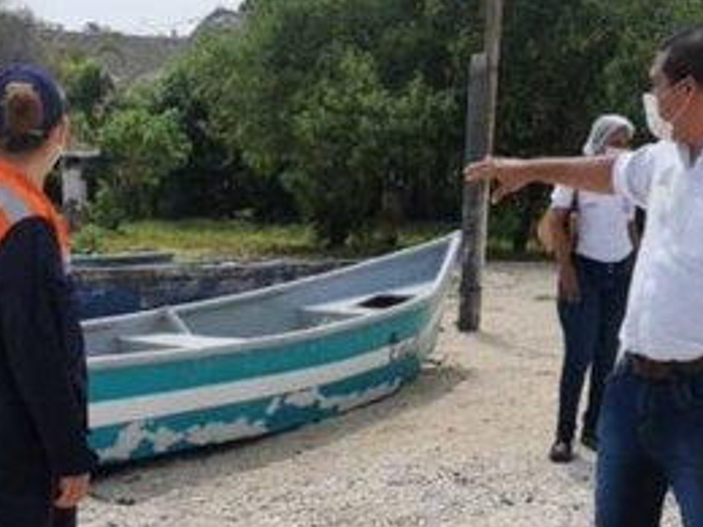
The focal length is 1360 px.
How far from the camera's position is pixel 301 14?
24833 millimetres

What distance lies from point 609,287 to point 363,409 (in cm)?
279

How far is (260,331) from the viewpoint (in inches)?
411

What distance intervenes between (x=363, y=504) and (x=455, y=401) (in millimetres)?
2903

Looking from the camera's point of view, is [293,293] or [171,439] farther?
[293,293]

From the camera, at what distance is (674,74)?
3.35 meters

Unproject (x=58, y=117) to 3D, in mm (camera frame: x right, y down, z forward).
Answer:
(-685, -339, 3221)

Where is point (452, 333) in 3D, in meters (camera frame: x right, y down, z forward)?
(0.99, 0.69, 13.17)

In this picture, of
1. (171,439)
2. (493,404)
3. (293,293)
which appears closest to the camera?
(171,439)

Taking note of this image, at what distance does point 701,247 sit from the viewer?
3.28m

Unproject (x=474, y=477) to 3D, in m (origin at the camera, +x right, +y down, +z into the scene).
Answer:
(0.62, 1.08, 6.79)

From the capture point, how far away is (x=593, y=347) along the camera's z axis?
6.94 metres

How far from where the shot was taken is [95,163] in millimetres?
36411

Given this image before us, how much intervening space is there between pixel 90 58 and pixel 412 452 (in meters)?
42.6

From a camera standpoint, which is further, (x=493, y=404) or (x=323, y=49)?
(x=323, y=49)

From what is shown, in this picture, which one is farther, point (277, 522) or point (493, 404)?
point (493, 404)

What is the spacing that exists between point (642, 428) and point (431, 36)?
840 inches

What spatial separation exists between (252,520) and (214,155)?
3134 cm

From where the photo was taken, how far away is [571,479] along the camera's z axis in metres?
6.65

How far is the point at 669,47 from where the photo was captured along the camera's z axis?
3.39 meters

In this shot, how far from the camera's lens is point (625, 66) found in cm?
2357

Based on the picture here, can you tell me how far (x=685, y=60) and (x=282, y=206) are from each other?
107ft

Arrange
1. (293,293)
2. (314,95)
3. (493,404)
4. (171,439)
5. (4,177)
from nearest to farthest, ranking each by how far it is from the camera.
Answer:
(4,177) < (171,439) < (493,404) < (293,293) < (314,95)
